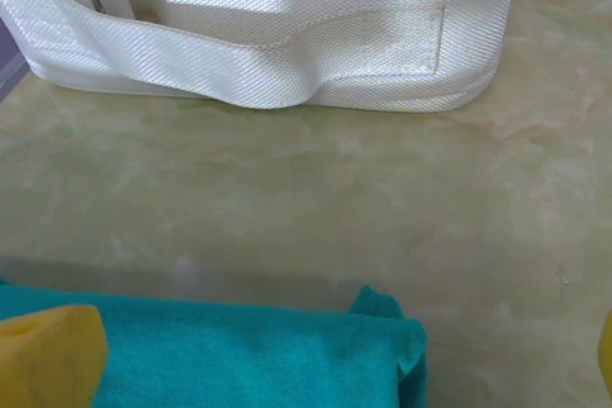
In which direction and by how much should the end effector translate sideways to align with the teal tee near (218,374) in inches? Leave out the unit. Use signs: + is right.
-1.3
Give the straight-line distance between the teal t-shirt near (193,374) and the tool tip. Answer in inches. Leave out the unit.
2.3
Along the gripper's forward direction, how far do the fingertips have left to the teal tee near (218,374) in inches? Leave out the unit.
0.5
In this wrist-cam shot, should you move up or down to point straight at the teal tee near (218,374)?
down
